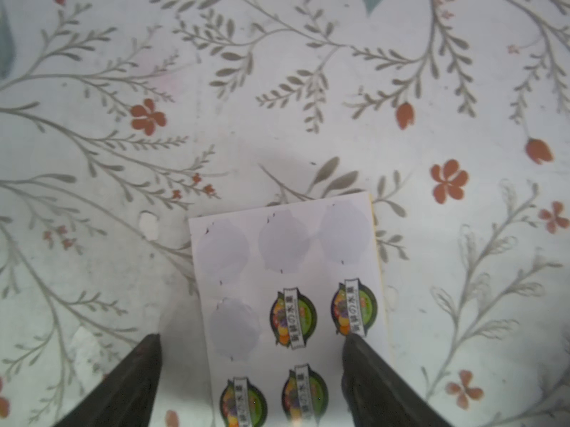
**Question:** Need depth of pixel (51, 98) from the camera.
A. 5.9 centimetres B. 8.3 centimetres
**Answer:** B

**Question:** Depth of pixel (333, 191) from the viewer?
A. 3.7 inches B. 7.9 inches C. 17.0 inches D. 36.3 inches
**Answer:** A

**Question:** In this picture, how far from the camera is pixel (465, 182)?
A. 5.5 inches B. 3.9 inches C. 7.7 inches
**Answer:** B

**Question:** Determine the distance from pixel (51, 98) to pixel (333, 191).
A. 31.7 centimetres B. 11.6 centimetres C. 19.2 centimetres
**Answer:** B

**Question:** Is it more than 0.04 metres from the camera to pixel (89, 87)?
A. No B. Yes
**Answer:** B

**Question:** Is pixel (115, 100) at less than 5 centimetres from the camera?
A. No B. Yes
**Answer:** A

